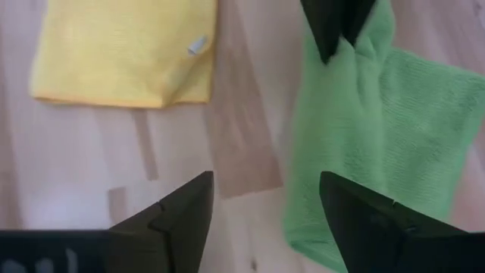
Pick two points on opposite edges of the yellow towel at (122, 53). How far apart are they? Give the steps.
True size ≈ 14.8 cm
Edge pixels: (37, 53), (213, 53)
Size in pixels = 213 − 37 = 176 px
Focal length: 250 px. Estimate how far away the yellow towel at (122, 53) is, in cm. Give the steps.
Depth = focal length × true size ÷ size in pixels = 250 × 14.8 ÷ 176 = 21.0 cm
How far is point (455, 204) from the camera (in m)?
0.17
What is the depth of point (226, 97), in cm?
19.1
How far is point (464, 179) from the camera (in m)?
0.17
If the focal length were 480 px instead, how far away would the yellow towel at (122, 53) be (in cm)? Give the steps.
Depth = focal length × true size ÷ size in pixels = 480 × 14.8 ÷ 176 = 40.4 cm
